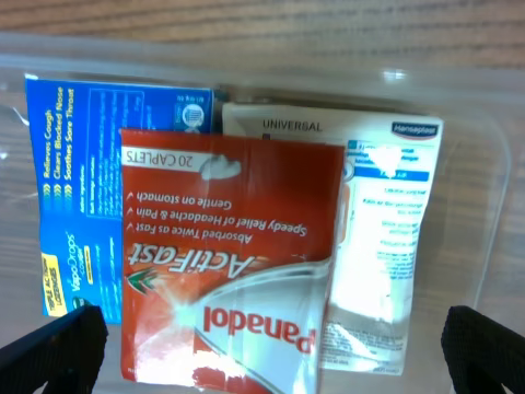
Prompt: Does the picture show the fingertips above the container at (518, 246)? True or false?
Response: false

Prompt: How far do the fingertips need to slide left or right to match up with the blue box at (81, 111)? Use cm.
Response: 7.5 centimetres left

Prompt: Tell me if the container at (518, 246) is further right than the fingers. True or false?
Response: true

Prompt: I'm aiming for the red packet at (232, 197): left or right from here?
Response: left

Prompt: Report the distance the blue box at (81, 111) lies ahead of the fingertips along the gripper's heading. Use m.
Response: approximately 0.070 metres

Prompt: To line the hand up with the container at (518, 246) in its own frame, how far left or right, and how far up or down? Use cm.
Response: 12.5 centimetres right and 2.6 centimetres down

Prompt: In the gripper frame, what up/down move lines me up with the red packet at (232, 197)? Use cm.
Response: 2.7 centimetres up

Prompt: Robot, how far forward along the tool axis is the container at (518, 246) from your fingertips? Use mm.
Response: approximately 79 millimetres

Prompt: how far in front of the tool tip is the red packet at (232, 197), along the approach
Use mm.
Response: approximately 24 millimetres

